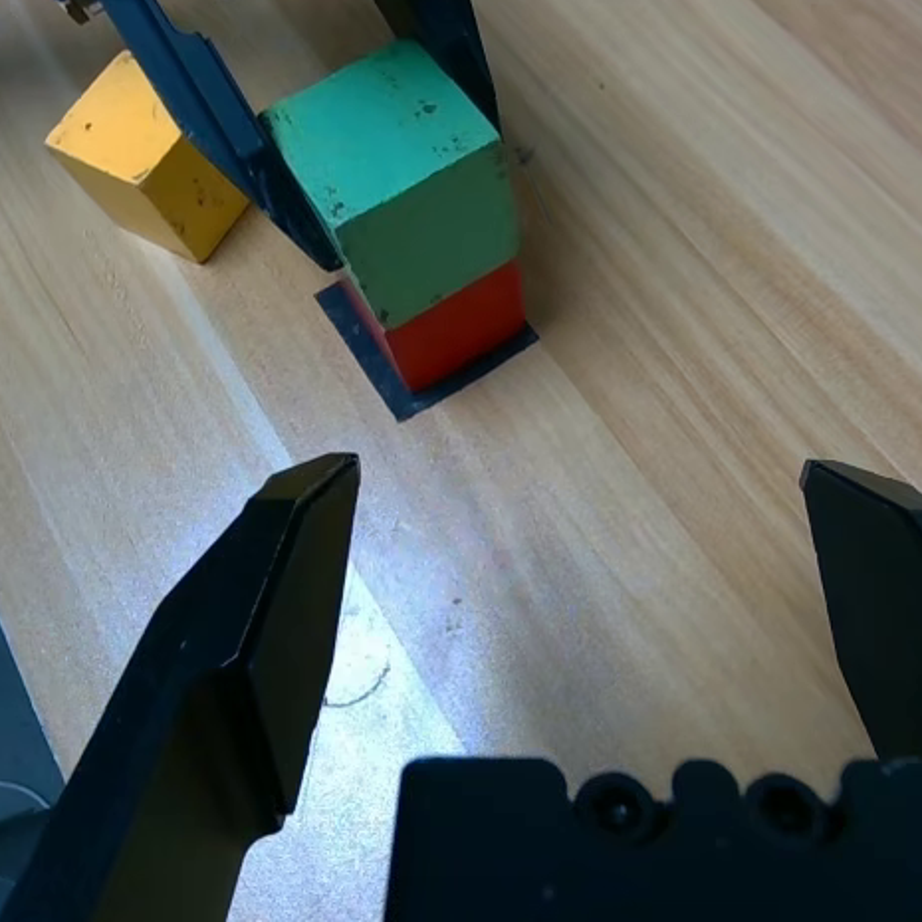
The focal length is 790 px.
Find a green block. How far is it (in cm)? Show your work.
Location: (399, 163)
Edge pixels: (346, 68), (470, 283)
Apparent size = √((470 − 346)² + (283 − 68)²) = 248 px
Real size ≈ 5.6 cm
Depth = focal length × real size ÷ apparent size = 790 × 5.6 ÷ 248 = 17.8 cm
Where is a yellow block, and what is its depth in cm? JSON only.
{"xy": [117, 139], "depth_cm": 22.8}
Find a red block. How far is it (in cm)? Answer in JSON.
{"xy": [478, 318], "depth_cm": 21.9}
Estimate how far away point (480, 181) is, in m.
0.170
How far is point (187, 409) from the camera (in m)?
0.236
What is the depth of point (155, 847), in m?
0.067
